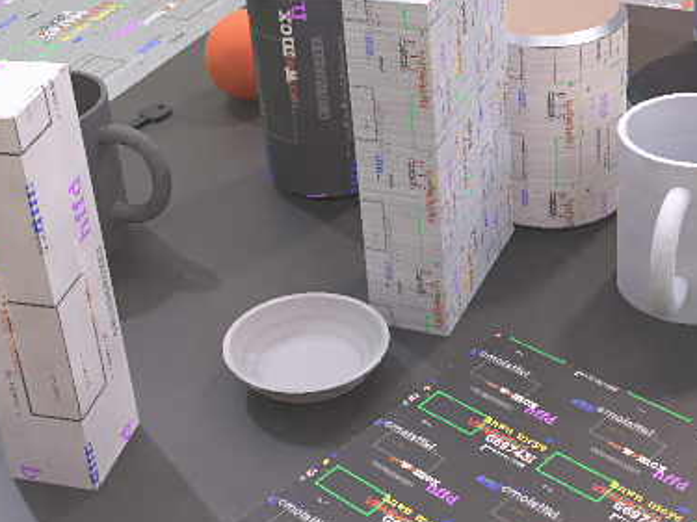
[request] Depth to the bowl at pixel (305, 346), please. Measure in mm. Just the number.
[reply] 675
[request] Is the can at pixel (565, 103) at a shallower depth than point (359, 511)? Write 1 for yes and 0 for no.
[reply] 0
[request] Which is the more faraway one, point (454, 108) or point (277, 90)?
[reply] point (277, 90)
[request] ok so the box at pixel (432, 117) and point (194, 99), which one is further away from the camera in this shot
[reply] point (194, 99)
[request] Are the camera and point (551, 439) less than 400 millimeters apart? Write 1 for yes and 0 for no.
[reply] 0
